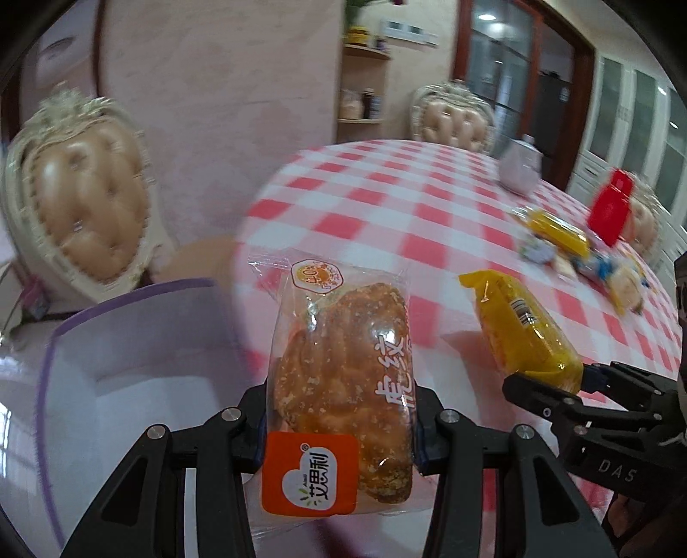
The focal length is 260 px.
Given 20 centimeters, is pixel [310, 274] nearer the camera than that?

yep

